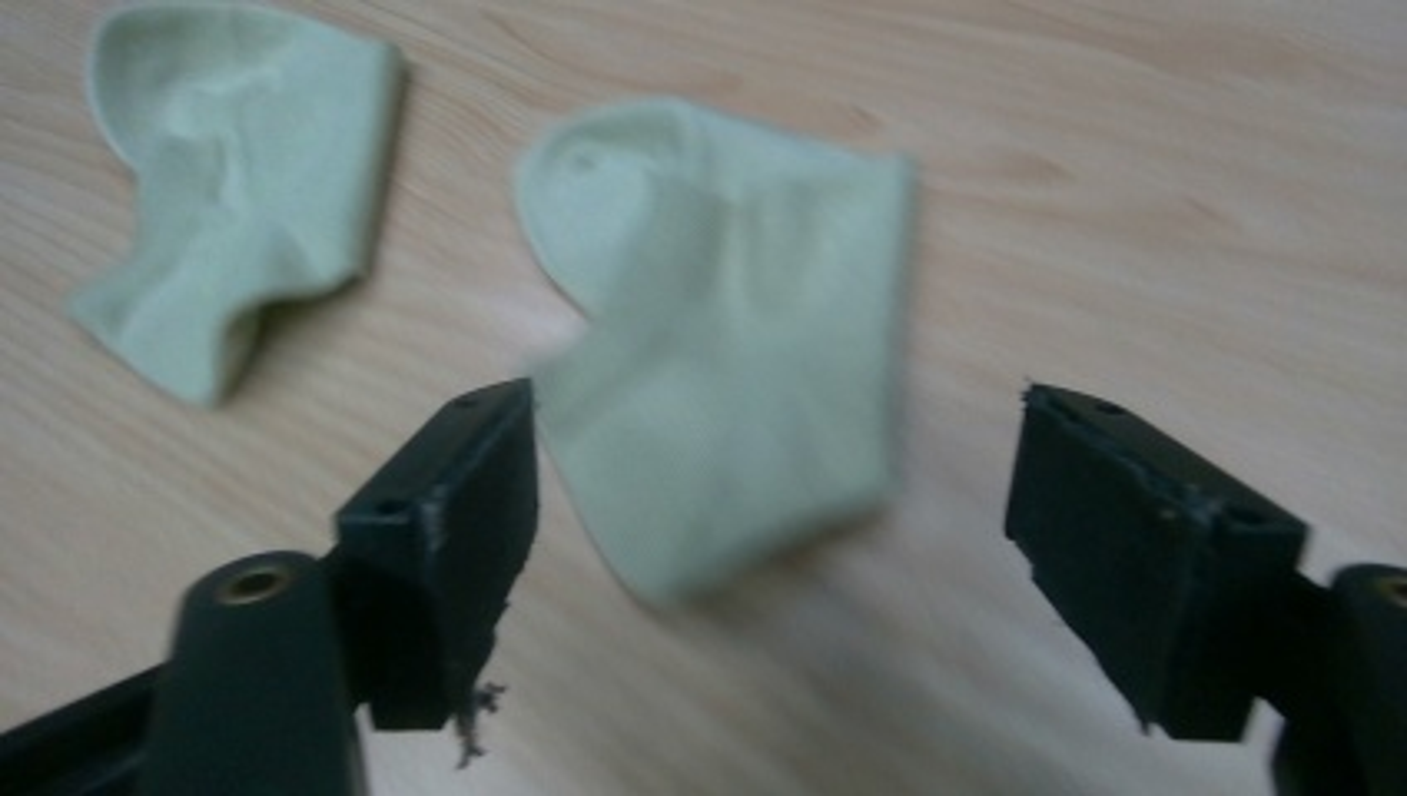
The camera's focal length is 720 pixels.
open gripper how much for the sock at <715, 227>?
About 7.6 centimeters.
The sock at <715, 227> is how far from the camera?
About 18.5 centimeters.
